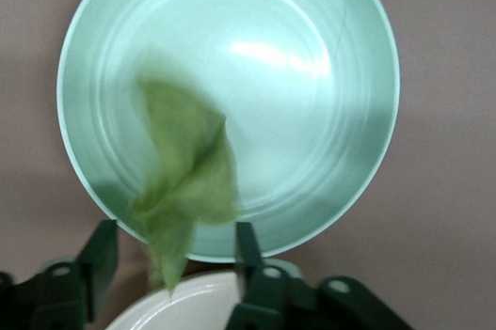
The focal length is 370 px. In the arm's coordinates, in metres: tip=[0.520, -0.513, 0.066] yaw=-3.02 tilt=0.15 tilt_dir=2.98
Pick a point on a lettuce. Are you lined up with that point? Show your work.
Lettuce: at (183, 177)
Where the gripper would land: (171, 221)
Gap right in the picture ≈ 0.008 m
Gap up in the picture ≈ 0.021 m
Picture right, in the arm's axes = (cos(yaw), sin(yaw)) = (cos(-3.02), sin(-3.02)) = (-0.993, -0.121)
Picture up, in the arm's axes = (-sin(yaw), cos(yaw)) = (0.121, -0.993)
Move = gap right × picture right + gap up × picture up = 0.008 × (-0.993, -0.121) + 0.021 × (0.121, -0.993) = (-0.005, -0.022) m
New position = tip + move = (0.520, -0.513) + (-0.005, -0.022) = (0.515, -0.535) m
Length of the move = √((-0.005)² + (-0.022)²) = 0.023 m
Lined up (within 0.02 m)? 0.023 ≥ 0.02, so no
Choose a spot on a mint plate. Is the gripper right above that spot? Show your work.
Mint plate: at (364, 24)
Where the gripper would land: (171, 221)
Gap right in the picture ≈ 0.116 m
Gap up in the picture ≈ 0.105 m
Picture right, in the arm's axes = (cos(yaw), sin(yaw)) = (cos(-3.02), sin(-3.02)) = (-0.993, -0.121)
Picture up, in the arm's axes = (-sin(yaw), cos(yaw)) = (0.121, -0.993)
Move = gap right × picture right + gap up × picture up = 0.116 × (-0.993, -0.121) + 0.105 × (0.121, -0.993) = (-0.102, -0.118) m
New position = tip + move = (0.520, -0.513) + (-0.102, -0.118) = (0.418, -0.631) m
Length of the move = √((-0.102)² + (-0.118)²) = 0.156 m
Lined up (within 0.02 m)? 0.156 ≥ 0.02, so no
